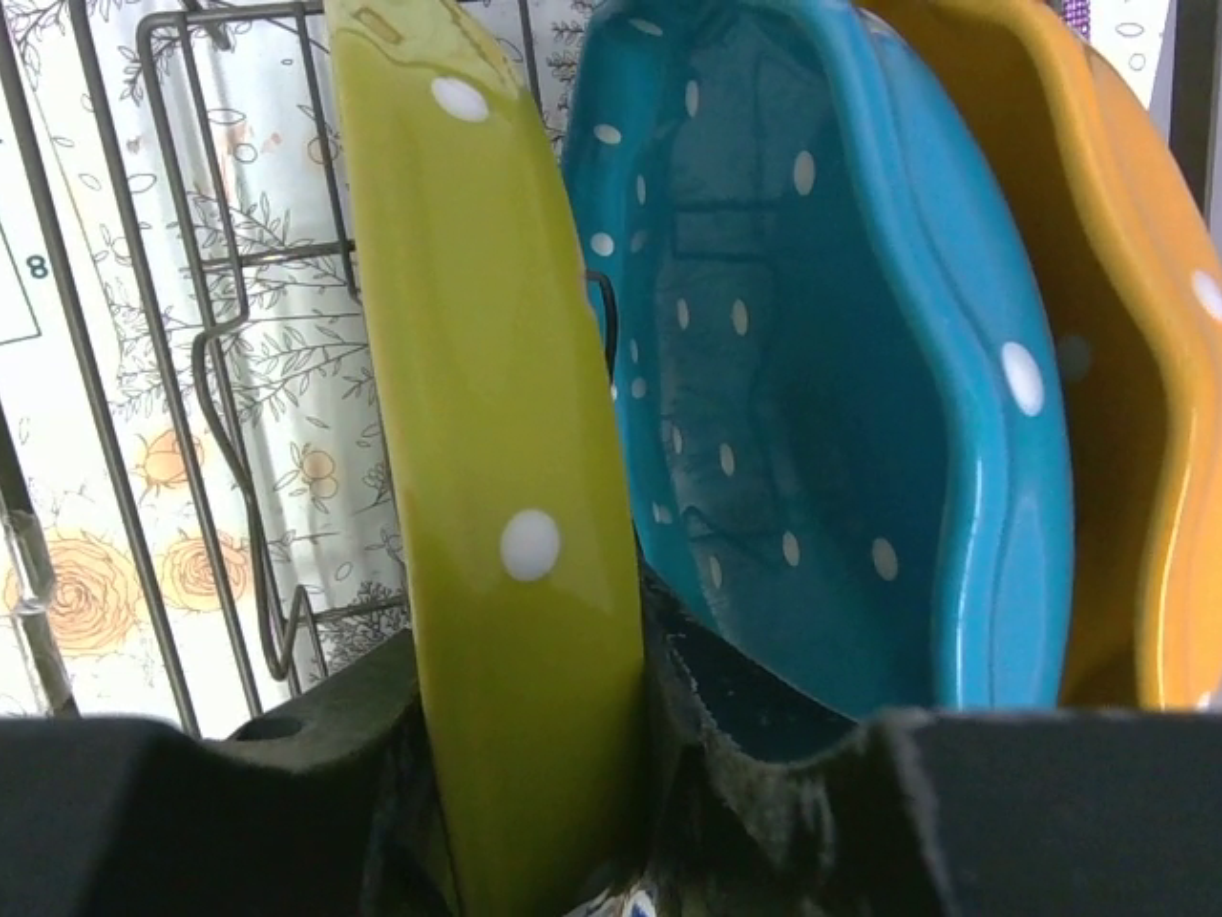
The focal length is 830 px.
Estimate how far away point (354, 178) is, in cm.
8.1
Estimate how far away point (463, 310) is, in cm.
8.1
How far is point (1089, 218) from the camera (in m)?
0.097
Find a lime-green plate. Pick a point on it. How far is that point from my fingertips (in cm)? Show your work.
Where the fingertips would meet: at (557, 569), depth ≈ 14.9 cm
Lime-green plate: at (484, 335), depth ≈ 8.1 cm
Forward = object depth - fingertip depth = 8.1 - 14.9 = -6.8 cm
Right of the fingertips ≈ -0.7 cm
Down from the fingertips ≈ -3.1 cm
Straight-line distance = √(forward² + right² + down²) = √((-6.8)² + (-0.7)² + (-3.1)²) = 7.5 cm
